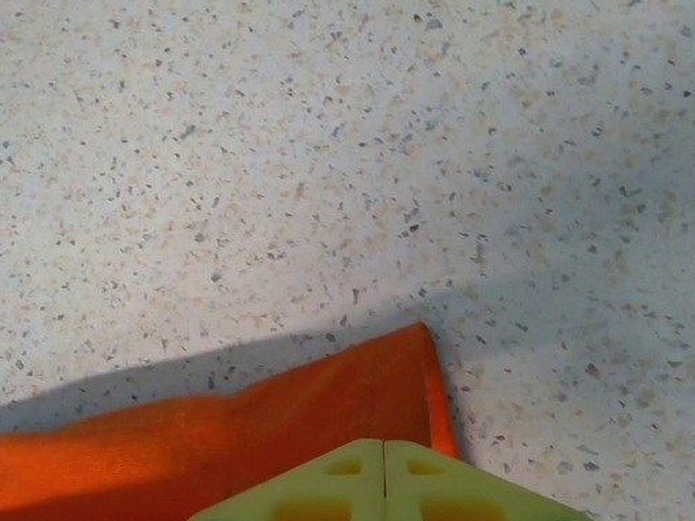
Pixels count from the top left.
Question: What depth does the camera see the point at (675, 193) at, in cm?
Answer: About 13.6 cm from the camera.

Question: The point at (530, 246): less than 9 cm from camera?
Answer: no

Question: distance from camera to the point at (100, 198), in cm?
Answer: Approximately 22.6 cm.

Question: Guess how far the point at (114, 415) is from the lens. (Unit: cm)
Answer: I'd estimate 19.8 cm.

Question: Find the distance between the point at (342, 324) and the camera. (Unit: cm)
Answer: 17.0 cm.

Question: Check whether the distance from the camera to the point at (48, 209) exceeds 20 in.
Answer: no

